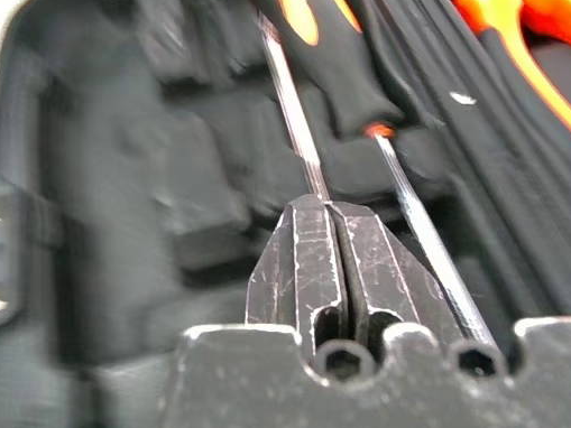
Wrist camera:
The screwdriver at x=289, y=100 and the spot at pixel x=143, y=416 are 0.097m apart.
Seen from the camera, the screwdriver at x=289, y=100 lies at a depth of 0.139m.
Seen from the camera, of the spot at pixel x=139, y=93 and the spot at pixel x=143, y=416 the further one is the spot at pixel x=139, y=93.
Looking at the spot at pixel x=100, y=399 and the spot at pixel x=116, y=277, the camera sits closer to the spot at pixel x=100, y=399.
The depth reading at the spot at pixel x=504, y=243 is 0.112m.
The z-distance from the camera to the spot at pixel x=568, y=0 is 0.139m.
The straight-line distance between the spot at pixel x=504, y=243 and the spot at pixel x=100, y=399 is 0.107m.
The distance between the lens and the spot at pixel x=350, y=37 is 0.145m.
